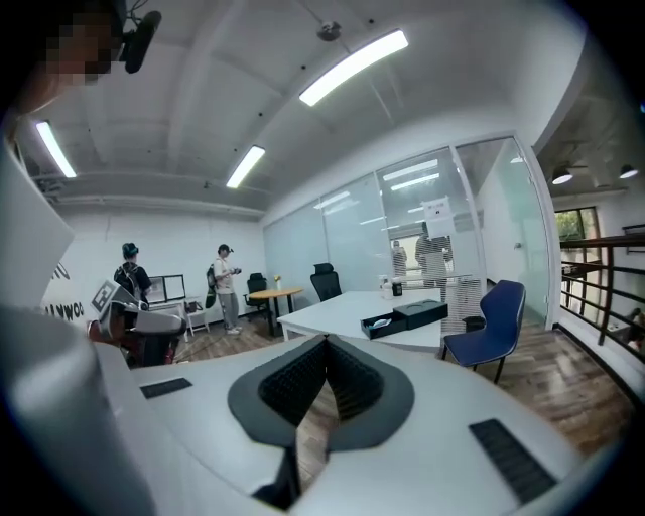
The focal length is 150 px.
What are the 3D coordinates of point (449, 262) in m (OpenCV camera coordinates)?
(1.467, 0.052, 1.511)

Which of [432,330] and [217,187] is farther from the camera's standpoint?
[217,187]

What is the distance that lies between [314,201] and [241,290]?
108.09 inches

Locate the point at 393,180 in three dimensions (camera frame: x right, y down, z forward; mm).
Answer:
(945, -1084, 1898)

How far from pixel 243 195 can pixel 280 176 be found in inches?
48.11

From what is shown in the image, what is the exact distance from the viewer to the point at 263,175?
336.7cm

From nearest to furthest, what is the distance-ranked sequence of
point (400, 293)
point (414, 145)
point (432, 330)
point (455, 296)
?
point (432, 330), point (400, 293), point (455, 296), point (414, 145)

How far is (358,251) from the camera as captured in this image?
2.27 meters

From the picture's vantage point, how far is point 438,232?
62.37 inches

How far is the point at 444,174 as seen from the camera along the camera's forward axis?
58.22 inches

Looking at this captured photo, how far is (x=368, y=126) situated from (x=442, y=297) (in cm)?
283.7

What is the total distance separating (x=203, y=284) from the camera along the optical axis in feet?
9.30

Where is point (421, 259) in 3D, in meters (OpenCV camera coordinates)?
(1.195, 0.017, 1.720)

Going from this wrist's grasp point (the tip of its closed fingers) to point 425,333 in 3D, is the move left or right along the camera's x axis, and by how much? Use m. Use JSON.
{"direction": "right", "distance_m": 0.421}

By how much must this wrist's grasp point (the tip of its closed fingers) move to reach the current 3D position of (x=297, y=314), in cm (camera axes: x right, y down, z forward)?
(-20.3, 37.0, 97.5)

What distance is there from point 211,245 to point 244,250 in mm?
834

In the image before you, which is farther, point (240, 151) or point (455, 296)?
point (240, 151)

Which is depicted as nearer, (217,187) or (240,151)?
(240,151)

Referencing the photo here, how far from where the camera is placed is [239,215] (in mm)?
3688

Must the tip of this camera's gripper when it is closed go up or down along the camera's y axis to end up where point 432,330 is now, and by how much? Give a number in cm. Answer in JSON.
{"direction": "down", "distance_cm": 25.5}

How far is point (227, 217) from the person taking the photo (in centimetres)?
345.1

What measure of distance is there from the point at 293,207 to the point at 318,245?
1.13 meters

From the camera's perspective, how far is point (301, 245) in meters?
3.01

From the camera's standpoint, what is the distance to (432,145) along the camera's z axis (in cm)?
151.8

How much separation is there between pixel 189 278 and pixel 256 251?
5.772 ft

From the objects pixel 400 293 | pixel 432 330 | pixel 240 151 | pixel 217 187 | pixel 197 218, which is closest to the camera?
pixel 432 330

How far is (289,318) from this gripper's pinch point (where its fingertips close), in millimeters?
995
